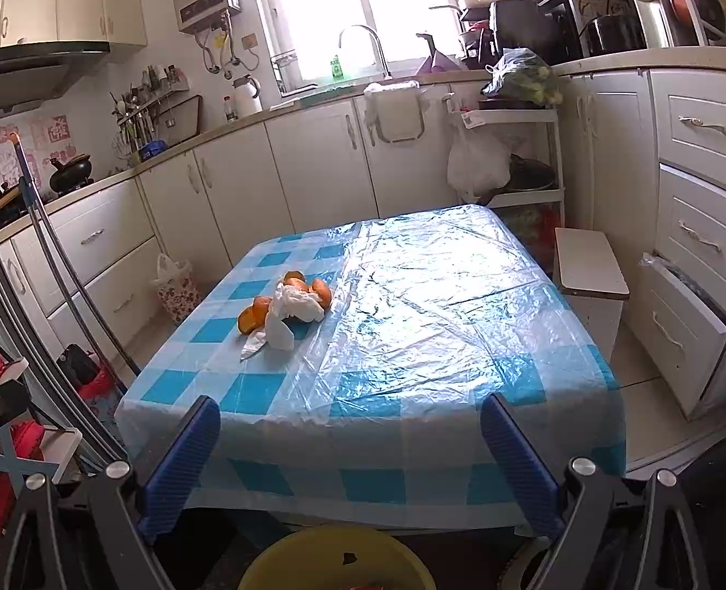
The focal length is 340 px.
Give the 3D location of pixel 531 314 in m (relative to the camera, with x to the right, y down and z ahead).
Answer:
(0.169, 0.018, 0.306)

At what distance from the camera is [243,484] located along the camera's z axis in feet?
0.954

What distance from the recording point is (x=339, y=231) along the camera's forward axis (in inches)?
25.82

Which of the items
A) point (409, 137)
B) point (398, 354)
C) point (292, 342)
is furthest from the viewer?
point (409, 137)

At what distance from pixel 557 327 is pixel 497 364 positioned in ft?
0.258

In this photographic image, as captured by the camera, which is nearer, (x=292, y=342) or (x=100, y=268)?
(x=292, y=342)

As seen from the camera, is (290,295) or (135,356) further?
(135,356)

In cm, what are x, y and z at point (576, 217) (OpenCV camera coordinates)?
(76.1, -28.0, 99.5)

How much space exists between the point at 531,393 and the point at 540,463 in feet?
0.573

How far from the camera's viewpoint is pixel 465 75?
101.7 centimetres

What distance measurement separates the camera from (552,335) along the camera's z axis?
0.889 feet

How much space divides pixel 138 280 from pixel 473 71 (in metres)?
1.697

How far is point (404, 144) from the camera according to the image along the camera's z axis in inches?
46.15

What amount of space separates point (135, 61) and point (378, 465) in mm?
2509

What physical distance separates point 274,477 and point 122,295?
137.5 centimetres

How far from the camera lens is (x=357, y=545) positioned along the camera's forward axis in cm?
33.0

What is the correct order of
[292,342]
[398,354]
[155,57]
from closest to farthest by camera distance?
[398,354], [292,342], [155,57]

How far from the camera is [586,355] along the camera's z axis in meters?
0.236

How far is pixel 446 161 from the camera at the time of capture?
117.4cm

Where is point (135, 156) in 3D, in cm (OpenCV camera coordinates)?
(-116.8, -73.3, 132.8)

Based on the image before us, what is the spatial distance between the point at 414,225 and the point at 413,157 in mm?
725

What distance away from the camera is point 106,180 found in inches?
44.40

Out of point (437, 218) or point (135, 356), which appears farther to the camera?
point (135, 356)
